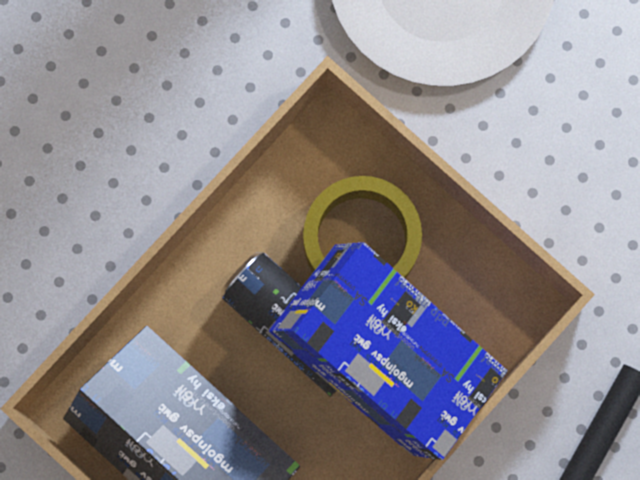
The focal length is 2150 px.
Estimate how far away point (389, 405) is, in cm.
173.1
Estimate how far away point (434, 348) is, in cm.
174.7
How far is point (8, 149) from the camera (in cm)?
186.8
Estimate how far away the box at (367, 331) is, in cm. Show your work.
Actual size: about 17.6 cm
Opposite edges: (308, 280), (470, 420)
Size in pixels = sqrt((470 - 308)^2 + (420 - 280)^2) = 214 px
Distance = focal length * actual size / size in pixels = 2150 * 17.6 / 214 = 176.8 cm
